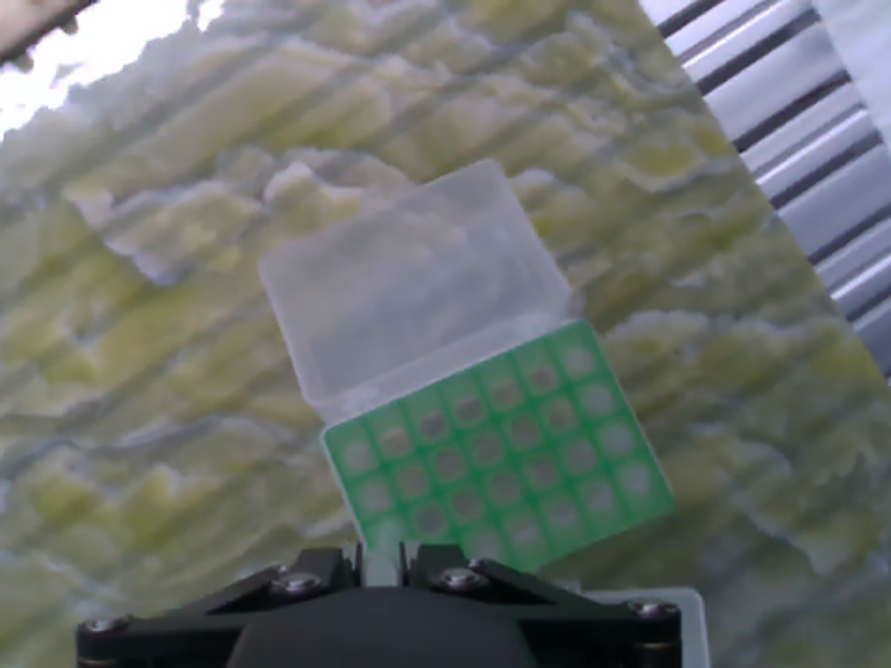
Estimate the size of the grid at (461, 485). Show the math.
Actual size ≈ 12.2 cm
Edges: (360, 530), (631, 412)
Size in pixels = sqrt((631 - 360)^2 + (530 - 412)^2) = 296 px
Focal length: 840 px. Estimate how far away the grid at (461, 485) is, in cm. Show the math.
Distance from the camera = focal length * actual size / size in pixels = 840 * 12.2 / 296 = 34.6 cm
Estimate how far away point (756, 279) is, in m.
0.48
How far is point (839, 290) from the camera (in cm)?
48.5
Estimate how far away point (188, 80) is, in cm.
48.1
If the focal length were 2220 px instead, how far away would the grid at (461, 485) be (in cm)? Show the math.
Distance from the camera = focal length * actual size / size in pixels = 2220 * 12.2 / 296 = 91.5 cm
